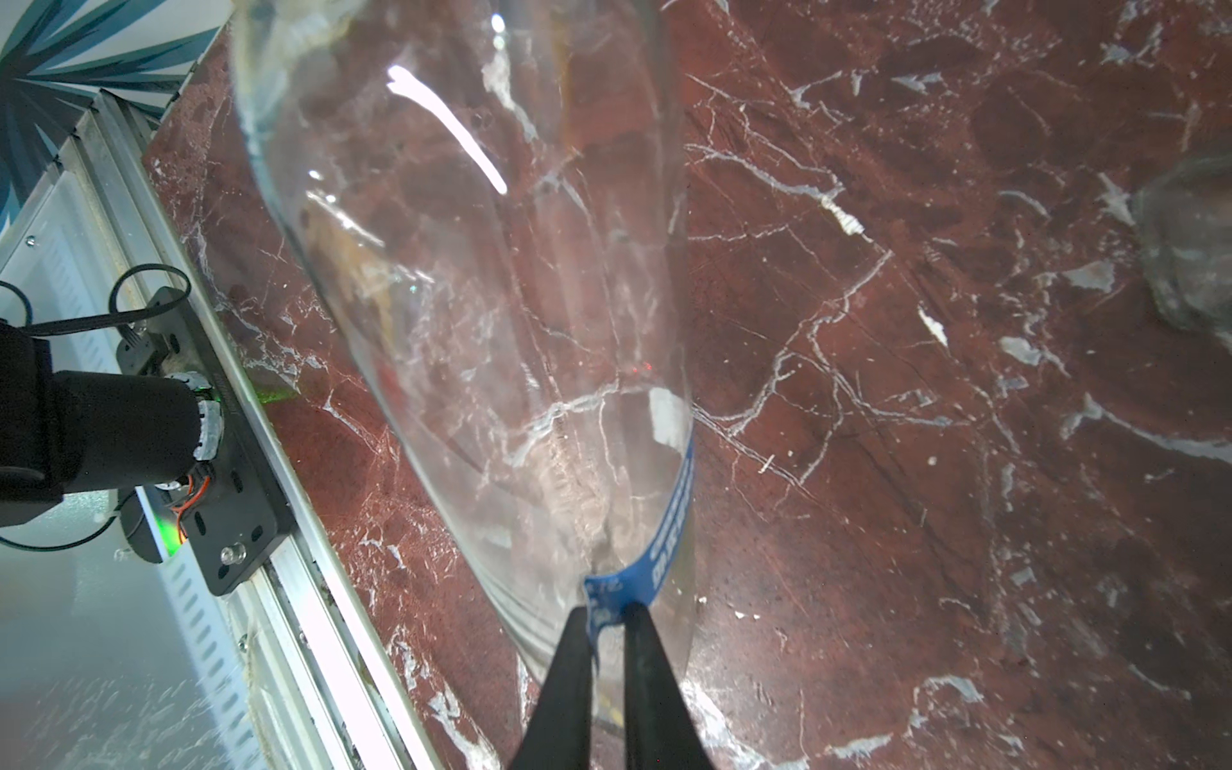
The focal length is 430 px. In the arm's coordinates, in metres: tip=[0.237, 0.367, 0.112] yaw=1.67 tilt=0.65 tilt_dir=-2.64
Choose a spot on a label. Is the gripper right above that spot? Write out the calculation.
Label: pixel (635, 584)
Where the gripper would land: (672, 532)
Offset right in the picture ≈ 0.007 m, ignoring height (the point only appears left of the landing spot because of the viewpoint)
Offset up in the picture ≈ 0.010 m, ignoring height (the point only appears below the landing spot because of the viewpoint)
Picture right, in the arm's axes = (cos(yaw), sin(yaw)) = (cos(1.67), sin(1.67)) = (-0.099, 0.995)
Picture up, in the arm's axes = (-sin(yaw), cos(yaw)) = (-0.995, -0.099)
Move = offset right · picture right + offset up · picture up = 0.007 · (-0.099, 0.995) + 0.010 · (-0.995, -0.099) = (-0.011, 0.006) m
Target = tip + move = (0.237, 0.367) + (-0.011, 0.006) = (0.226, 0.373) m
Length of the move = √((-0.011)² + 0.006²) = 0.013 m
Lined up (within 0.02 m)? 0.013 < 0.02, so yes
